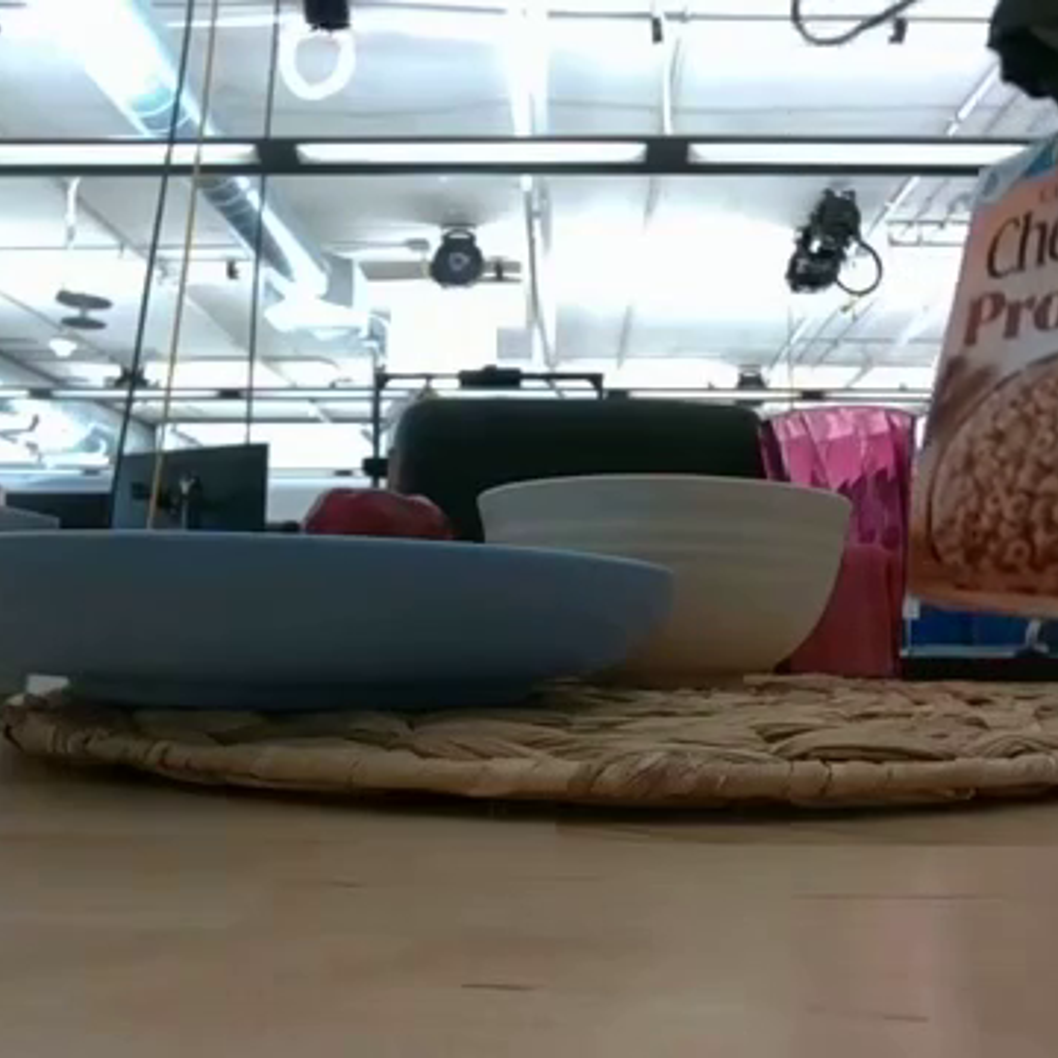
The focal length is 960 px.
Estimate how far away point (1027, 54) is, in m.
0.601
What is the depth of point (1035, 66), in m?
0.611
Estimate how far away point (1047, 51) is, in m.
0.597
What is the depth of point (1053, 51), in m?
0.597
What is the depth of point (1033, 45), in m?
0.592
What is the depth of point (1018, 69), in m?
0.616
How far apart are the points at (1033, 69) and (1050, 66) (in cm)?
1.0
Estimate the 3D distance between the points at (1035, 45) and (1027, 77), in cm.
3.4
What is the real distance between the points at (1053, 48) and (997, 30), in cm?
7.6
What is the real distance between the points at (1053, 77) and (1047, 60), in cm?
5.8
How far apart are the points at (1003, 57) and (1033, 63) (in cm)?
1.9
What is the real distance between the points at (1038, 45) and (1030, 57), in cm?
1.1
